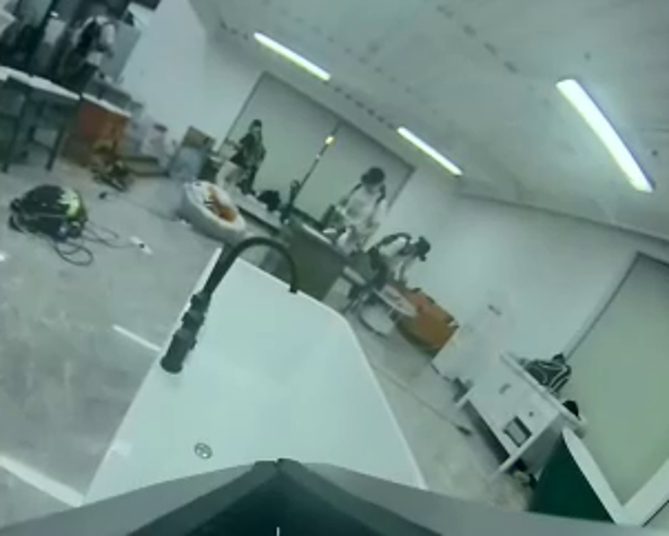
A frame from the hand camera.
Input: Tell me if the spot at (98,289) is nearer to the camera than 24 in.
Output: no
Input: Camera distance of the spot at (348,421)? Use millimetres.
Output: 1128 mm
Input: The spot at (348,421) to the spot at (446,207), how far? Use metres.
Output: 6.353 m
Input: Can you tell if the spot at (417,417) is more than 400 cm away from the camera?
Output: no
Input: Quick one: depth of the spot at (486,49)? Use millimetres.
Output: 2678 mm
